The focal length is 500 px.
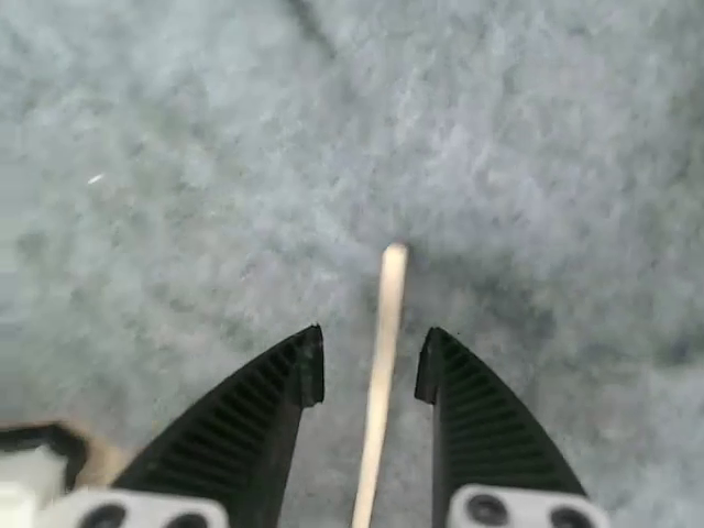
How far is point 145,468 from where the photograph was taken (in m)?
0.082

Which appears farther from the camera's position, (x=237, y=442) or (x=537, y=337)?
(x=537, y=337)

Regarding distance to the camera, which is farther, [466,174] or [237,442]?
[466,174]

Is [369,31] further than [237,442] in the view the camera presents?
Yes

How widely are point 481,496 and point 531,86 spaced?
10.4 cm

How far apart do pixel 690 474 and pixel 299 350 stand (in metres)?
0.171

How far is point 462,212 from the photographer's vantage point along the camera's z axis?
0.148m

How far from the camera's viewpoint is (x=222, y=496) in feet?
0.262

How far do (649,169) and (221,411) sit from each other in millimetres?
131

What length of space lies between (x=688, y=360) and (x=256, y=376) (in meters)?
0.147

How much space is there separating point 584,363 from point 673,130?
7.8cm

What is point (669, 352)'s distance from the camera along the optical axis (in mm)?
167

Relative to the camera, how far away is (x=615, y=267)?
0.508ft

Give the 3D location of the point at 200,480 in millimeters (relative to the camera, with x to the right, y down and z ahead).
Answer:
(-24, 36, 82)

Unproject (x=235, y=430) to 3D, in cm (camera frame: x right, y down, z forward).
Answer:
(-2.1, 3.2, 9.4)

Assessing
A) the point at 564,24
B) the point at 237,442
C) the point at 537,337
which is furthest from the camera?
the point at 537,337

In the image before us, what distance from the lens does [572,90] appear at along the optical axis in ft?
0.438

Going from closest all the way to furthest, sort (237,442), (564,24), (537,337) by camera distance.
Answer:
(237,442) → (564,24) → (537,337)

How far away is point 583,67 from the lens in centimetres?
13.1

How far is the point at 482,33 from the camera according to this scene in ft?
0.420

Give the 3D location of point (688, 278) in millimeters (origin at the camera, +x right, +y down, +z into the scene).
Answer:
(106, 6, 156)

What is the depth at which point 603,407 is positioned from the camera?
0.177 m

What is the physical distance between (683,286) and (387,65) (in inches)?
4.52
